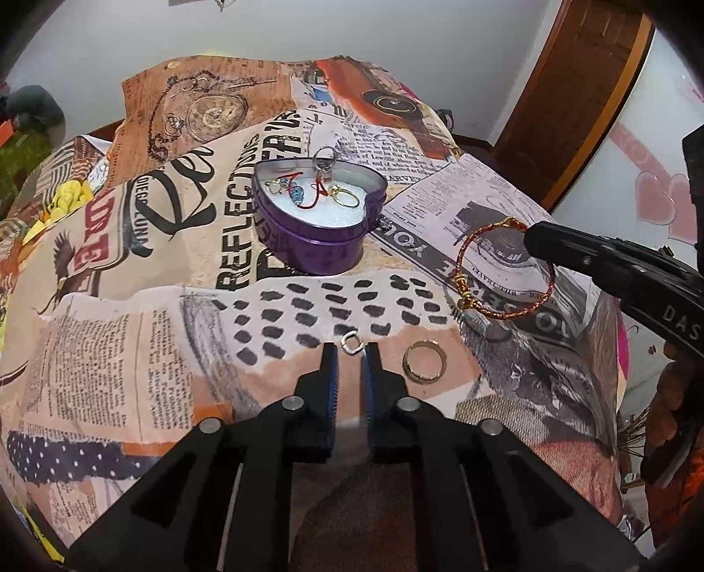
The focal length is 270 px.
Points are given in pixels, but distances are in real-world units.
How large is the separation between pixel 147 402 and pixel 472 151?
2286 millimetres

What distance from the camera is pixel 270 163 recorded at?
18.8cm

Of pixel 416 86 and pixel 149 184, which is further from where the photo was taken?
pixel 416 86

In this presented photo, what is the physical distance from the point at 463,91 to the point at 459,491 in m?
2.083

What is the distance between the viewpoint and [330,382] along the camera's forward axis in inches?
3.67

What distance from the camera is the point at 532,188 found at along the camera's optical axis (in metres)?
1.604

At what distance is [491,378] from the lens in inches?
4.75

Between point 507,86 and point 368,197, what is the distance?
2228mm

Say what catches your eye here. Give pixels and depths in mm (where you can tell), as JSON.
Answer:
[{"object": "small silver ring", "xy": [352, 343]}, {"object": "gold band", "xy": [425, 362]}, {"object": "purple heart-shaped tin", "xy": [308, 247], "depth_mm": 149}, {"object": "red-and-gold braided bracelet", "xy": [467, 251]}]

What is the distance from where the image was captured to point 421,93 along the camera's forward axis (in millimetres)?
1386

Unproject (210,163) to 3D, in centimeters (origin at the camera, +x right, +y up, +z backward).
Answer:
(-15.9, 13.4, -25.2)

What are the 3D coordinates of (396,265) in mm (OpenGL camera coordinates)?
(29, 12, -180)

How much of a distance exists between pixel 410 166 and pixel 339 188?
0.131 meters

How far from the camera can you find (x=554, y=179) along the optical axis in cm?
140.2

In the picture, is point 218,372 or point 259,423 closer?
point 259,423

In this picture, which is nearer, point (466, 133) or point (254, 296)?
point (254, 296)

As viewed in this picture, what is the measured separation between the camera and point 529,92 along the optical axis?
1305 mm

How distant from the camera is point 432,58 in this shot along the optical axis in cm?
116.1
